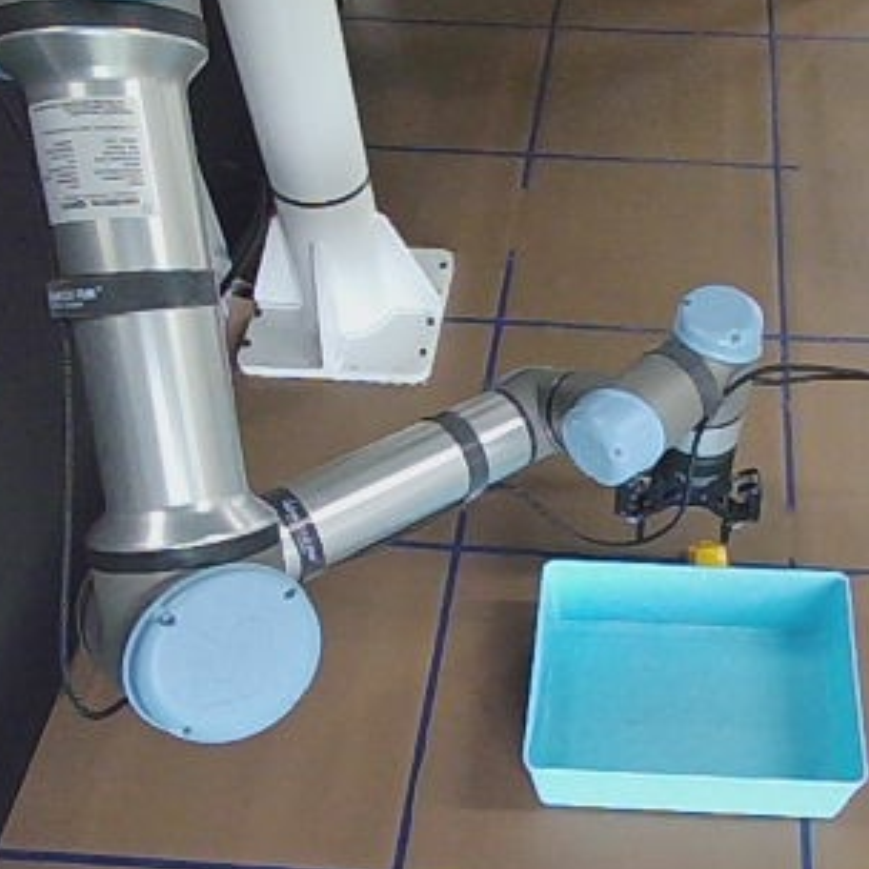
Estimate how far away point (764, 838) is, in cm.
104.8
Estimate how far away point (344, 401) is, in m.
1.395
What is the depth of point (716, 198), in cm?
164.9
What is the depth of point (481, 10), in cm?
197.1
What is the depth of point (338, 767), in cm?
109.0
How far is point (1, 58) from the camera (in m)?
0.567
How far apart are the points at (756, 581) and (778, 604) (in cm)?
5.1
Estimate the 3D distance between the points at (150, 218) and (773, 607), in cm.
76.5
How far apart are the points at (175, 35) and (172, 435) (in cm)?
21.6
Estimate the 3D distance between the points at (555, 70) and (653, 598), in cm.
116.3
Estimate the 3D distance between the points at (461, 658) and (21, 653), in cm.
53.6
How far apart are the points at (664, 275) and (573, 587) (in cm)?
61.2
